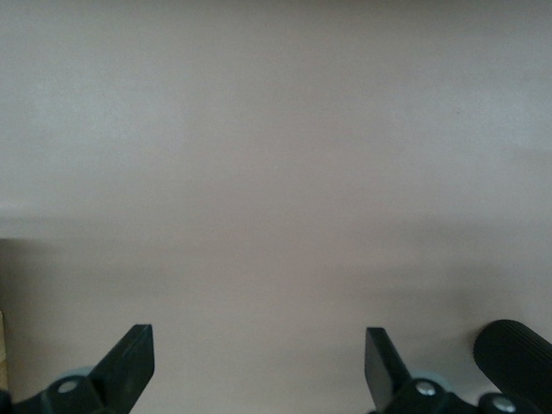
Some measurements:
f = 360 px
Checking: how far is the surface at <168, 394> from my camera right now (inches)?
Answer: about 21.9in
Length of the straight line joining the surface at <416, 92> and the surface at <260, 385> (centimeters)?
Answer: about 48.6cm
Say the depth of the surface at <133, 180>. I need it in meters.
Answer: about 0.509m
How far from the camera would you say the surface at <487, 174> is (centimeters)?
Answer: about 50.5cm
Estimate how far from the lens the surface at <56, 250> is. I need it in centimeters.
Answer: about 52.5cm
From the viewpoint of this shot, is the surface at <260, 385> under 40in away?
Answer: yes
